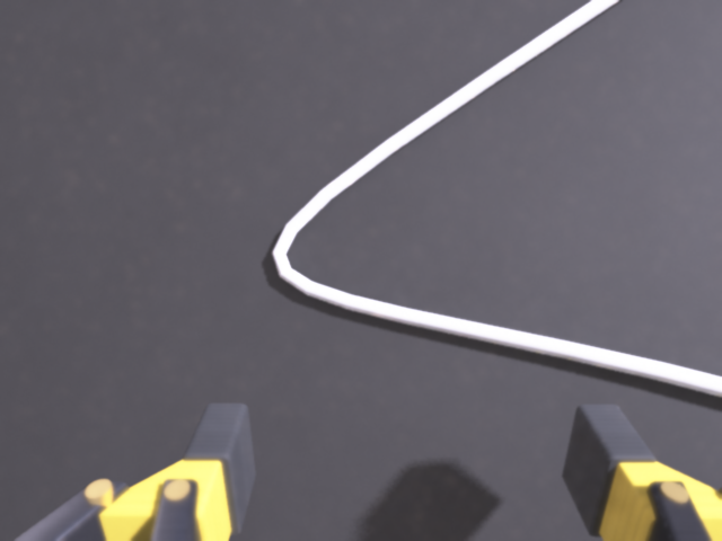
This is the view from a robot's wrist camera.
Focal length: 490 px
estimated depth of the spot at pixel (82, 398): 8 inches
greater camera distance (the spot at pixel (1, 374), the spot at pixel (130, 459)): the spot at pixel (1, 374)
depth of the spot at pixel (458, 507): 6 inches
the spot at pixel (82, 398) to the spot at pixel (239, 148) straight line: 5 inches
depth to the spot at pixel (147, 445): 8 inches
